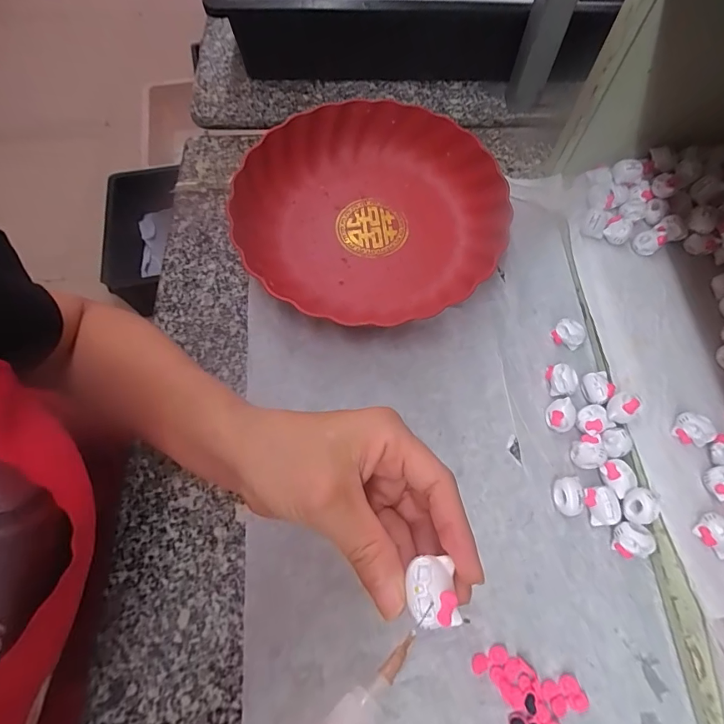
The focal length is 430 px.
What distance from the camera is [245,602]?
0.320 meters

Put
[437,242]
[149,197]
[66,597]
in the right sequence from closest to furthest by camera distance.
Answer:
[66,597], [437,242], [149,197]

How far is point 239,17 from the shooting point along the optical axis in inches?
15.29

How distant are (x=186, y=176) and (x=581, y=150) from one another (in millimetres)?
404

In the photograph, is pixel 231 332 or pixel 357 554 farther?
pixel 231 332

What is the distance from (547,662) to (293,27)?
569mm

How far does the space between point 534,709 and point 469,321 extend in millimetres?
265

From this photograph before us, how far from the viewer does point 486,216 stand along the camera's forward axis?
0.384 meters

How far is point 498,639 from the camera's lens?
304mm

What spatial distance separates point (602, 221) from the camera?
36.6 centimetres

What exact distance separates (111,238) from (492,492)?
4.630 feet

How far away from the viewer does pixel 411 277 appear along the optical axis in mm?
393

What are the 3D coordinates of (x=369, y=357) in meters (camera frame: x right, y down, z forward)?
(0.007, -0.006, 0.366)

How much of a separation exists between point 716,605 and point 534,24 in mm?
504

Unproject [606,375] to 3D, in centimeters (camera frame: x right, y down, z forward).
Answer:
(20.3, 0.9, 34.7)

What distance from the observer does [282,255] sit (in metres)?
0.405

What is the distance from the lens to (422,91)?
1.545 feet

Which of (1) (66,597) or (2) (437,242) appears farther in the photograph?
(2) (437,242)

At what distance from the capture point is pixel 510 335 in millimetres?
369

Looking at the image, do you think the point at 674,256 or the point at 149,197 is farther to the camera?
the point at 149,197

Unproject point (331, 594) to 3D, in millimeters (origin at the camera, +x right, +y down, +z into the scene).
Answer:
(-19, 155, 316)

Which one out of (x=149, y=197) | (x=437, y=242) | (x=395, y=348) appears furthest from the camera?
(x=149, y=197)

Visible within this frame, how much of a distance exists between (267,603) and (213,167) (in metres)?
0.404
